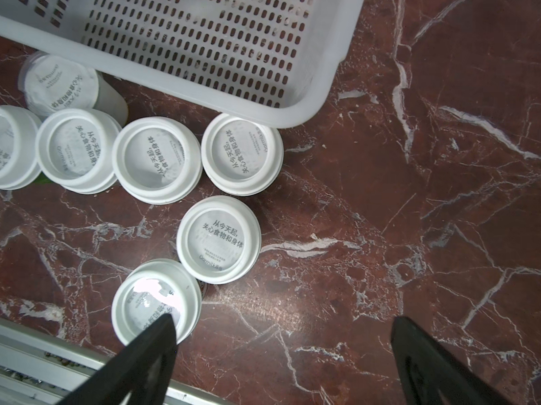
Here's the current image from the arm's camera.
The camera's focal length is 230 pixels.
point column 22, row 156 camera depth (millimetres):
207
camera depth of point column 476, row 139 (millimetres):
256
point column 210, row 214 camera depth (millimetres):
202
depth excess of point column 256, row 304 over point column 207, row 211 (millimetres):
72
